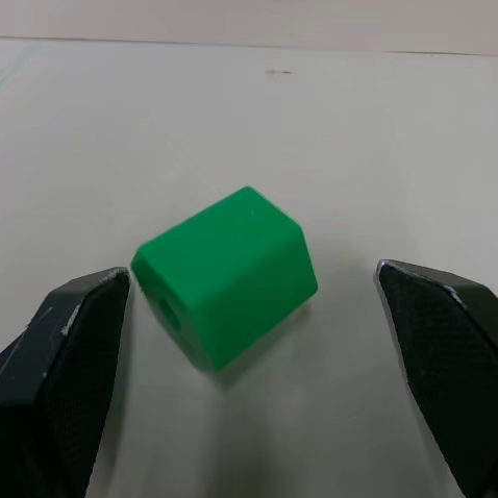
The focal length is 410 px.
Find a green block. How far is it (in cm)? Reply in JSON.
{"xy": [229, 273], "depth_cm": 8.0}
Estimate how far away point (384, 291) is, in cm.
9.7
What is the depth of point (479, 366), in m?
0.063
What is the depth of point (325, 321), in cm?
9.9
